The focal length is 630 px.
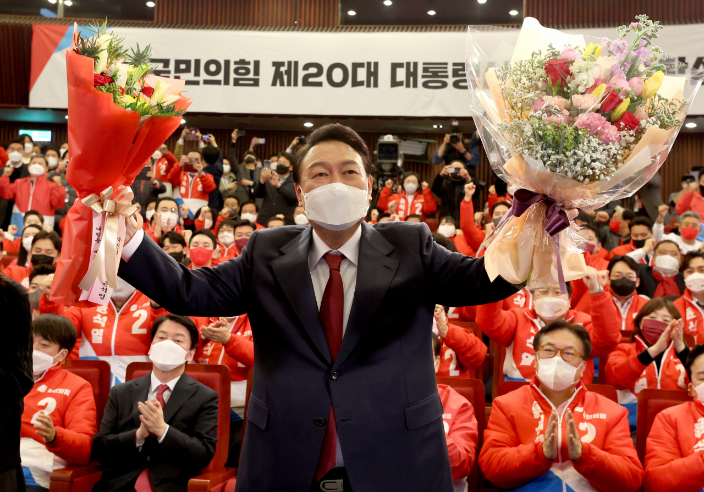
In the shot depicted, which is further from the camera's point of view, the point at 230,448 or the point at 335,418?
the point at 230,448

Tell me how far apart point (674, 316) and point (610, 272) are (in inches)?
32.0

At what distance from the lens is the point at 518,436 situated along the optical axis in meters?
2.60

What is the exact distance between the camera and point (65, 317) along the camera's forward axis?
117 inches

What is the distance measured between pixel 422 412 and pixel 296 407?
0.26 meters

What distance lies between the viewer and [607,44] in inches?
50.9

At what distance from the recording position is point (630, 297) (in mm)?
4145

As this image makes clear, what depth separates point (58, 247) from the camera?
4.75 metres

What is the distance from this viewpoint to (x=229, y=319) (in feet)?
12.0

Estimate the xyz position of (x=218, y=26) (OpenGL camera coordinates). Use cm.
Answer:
(-190, 313, -895)

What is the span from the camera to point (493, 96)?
53.1 inches

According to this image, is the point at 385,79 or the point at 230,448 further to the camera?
the point at 385,79

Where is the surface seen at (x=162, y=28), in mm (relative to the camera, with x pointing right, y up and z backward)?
(-2459, 2820, -8133)

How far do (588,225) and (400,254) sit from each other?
468 cm

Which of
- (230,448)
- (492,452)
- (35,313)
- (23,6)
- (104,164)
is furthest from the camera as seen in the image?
(23,6)

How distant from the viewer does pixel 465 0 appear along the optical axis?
917 cm

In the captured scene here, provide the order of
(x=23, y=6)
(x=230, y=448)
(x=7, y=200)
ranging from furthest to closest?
(x=23, y=6), (x=7, y=200), (x=230, y=448)

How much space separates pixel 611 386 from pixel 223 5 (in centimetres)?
849

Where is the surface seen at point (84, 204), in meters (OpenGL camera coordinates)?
(-0.52, 0.08, -1.22)

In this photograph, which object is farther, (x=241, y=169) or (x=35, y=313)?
(x=241, y=169)

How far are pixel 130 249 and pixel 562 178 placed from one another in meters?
0.87

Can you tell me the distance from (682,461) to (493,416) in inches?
28.2

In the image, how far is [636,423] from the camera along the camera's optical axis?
3227 mm
